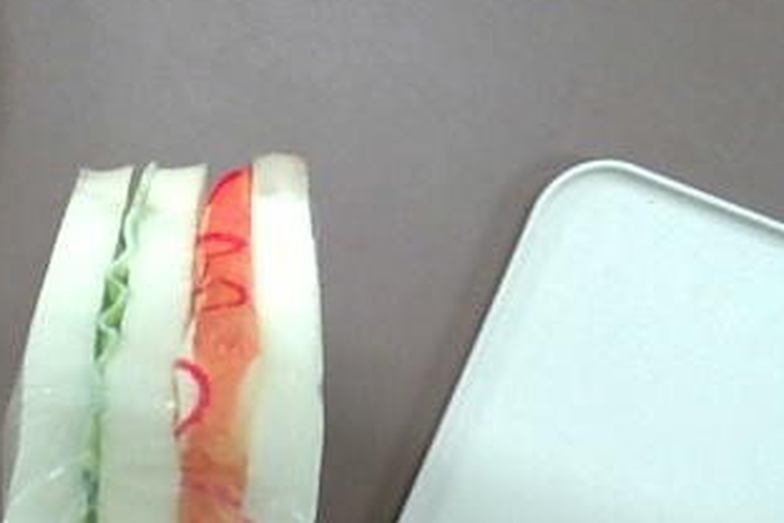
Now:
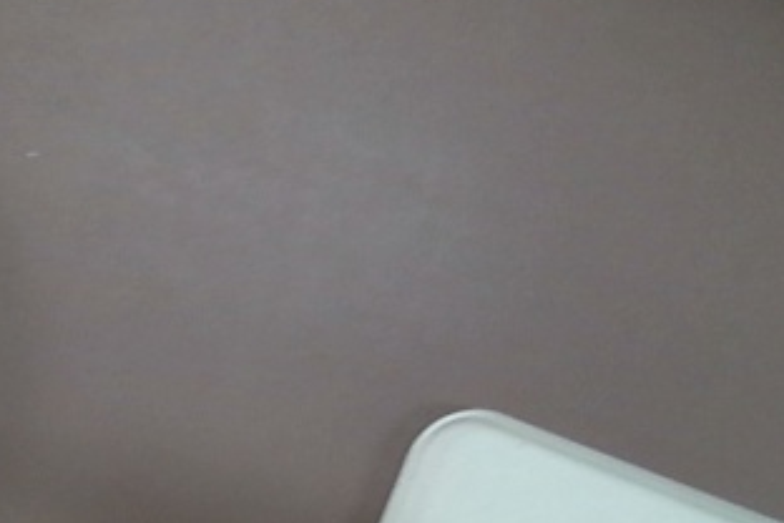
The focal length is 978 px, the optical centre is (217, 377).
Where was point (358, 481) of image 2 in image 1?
[469, 245]
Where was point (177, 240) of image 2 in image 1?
out of view
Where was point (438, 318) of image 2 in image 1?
[565, 56]
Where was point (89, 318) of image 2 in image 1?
[166, 64]
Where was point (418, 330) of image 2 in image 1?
[542, 72]
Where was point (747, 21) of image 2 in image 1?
out of view
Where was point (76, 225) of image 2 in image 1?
out of view
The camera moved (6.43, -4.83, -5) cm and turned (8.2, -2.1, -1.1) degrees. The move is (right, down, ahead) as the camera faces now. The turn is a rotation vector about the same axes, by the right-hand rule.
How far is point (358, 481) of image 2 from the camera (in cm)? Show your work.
In image 1: (469, 245)
Lens distortion: small
With the camera's turn undone = (469, 245) rotated by (-8.2, 2.1, 1.1) degrees = (506, 390)
Disparity in x = 506 − 358 = 148 px
Pixels from centre = 506 − 217 = 289 px
Depth = (focal length × move right − pixels from centre × move ahead) / disparity = (978 × 6.43 − 289 × (-5)) / 148 = (6288.54 − (-1445)) / 148 = 7733.54 / 148 = 52.3 cm
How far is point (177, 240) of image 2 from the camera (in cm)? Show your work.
In image 1: out of view, so can't triangulate
Estimated depth ≈ 51.5 cm
